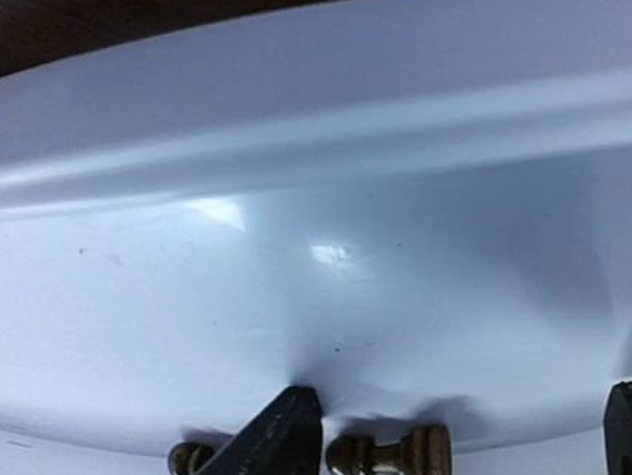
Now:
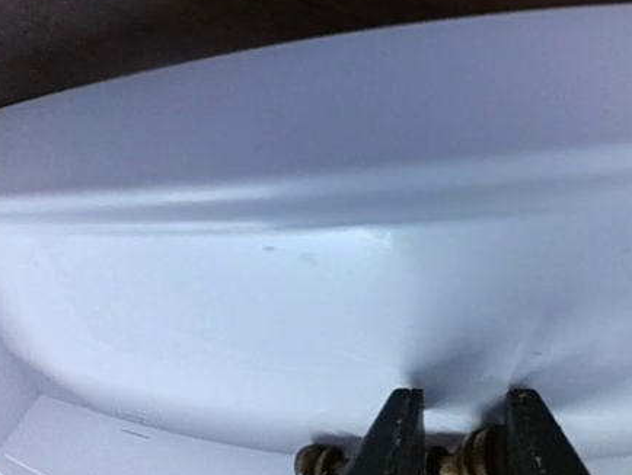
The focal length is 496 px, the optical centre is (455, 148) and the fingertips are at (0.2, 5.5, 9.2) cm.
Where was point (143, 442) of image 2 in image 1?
[24, 451]
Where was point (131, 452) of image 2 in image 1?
[11, 462]
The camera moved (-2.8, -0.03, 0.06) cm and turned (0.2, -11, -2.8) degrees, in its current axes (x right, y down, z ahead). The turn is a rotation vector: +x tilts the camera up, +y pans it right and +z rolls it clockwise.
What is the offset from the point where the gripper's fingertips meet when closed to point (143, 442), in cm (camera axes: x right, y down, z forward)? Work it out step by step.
Match in image 1: (24, 451)
Lens distortion: too large to triangulate
Depth by eye ≈ 11.3 cm
Right of the camera ≈ -9.6 cm
Down from the camera ≈ 9.1 cm
Offset = (right, down, depth) − fingertips = (-9.6, 9.1, 11.3) − (0.2, 5.5, 9.2) = (-9.8, 3.6, 2.1) cm
Would closing now pinch that exact spot? no
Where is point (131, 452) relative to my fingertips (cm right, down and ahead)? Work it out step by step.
Match in image 1: (11, 462)
Lens distortion: too large to triangulate
Depth by eye ≈ 10.9 cm
Right of the camera ≈ -9.9 cm
Down from the camera ≈ 9.3 cm
Offset = (right, down, depth) − fingertips = (-9.9, 9.3, 10.9) − (0.2, 5.5, 9.2) = (-10.1, 3.8, 1.7) cm
Would closing now pinch that exact spot? no
